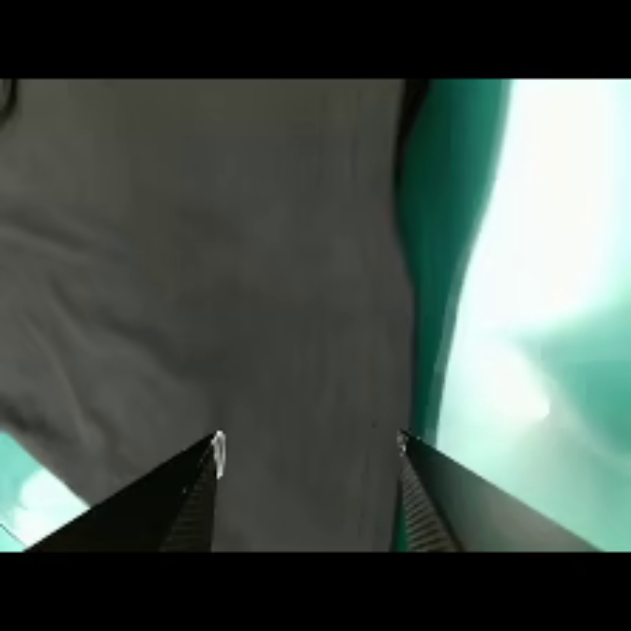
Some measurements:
Q: Between the point at (35, 184) and the point at (525, 480), what's closest to the camera?
A: Pretty sure it's the point at (525, 480).
Q: What depth does the camera see the point at (454, 370) at? I need it in inches.
A: Close to 7.3 inches.
Q: Measure the straight-line distance from the point at (485, 178) to the point at (35, 184). I need it in inches.
A: approx 9.1 inches
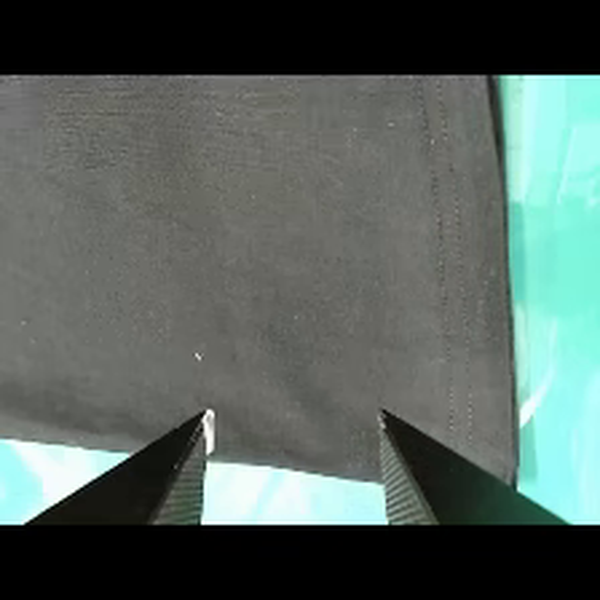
Q: Between the point at (202, 105) and the point at (49, 180), what's closest to the camera?
A: Pretty sure it's the point at (202, 105).
Q: What depth does the camera see the point at (210, 346) at? I need it in inches.
A: Close to 10.8 inches.
Q: Measure the straight-line distance from the point at (261, 269) to the point at (271, 379). I need it in inches.
A: approx 1.9 inches
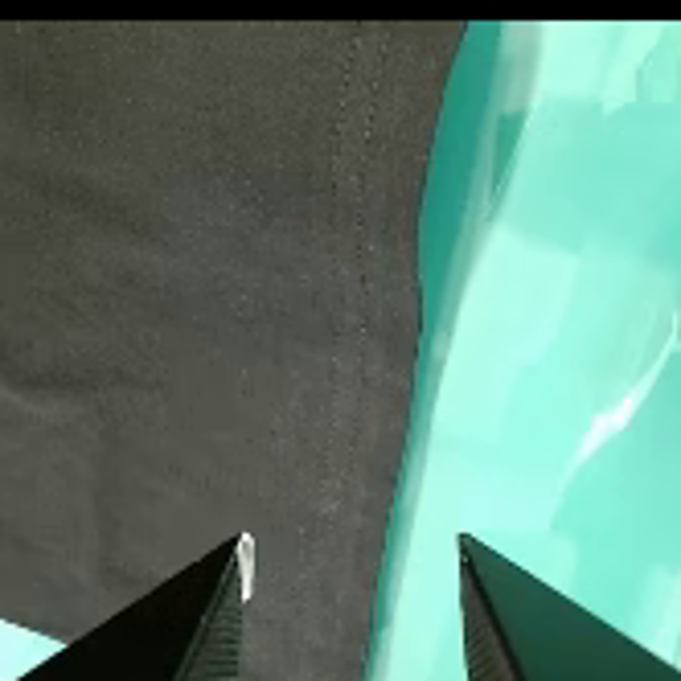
Q: What depth does the camera see the point at (129, 268) at? I need it in inches.
A: Close to 10.5 inches.
Q: Measure the straight-line distance from the point at (281, 605) to the point at (317, 289). I need it in inches.
A: approx 4.3 inches
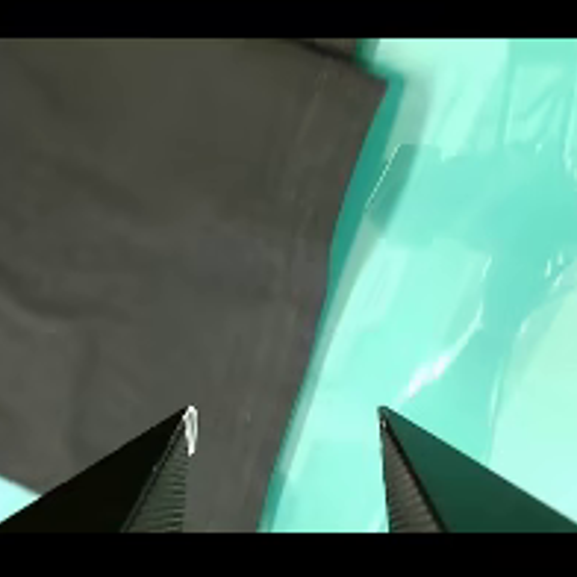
Q: What depth does the camera see the point at (316, 116) at? I need it in inches.
A: Close to 9.0 inches.
Q: Measure the straight-line distance from the point at (98, 163) to the point at (366, 501). I need it in inches.
A: approx 6.9 inches
